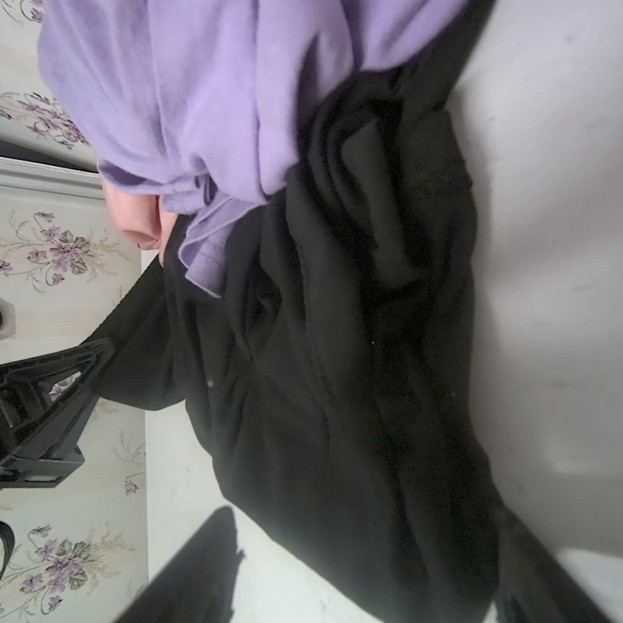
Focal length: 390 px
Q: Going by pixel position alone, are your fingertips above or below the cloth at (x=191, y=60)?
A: Below.
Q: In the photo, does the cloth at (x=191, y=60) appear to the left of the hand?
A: Yep.
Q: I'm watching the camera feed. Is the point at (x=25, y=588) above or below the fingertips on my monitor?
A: Below.
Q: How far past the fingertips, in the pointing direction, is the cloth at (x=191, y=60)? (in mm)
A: 72 mm.
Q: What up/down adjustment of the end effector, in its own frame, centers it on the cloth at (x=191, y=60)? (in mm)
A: Up 97 mm.
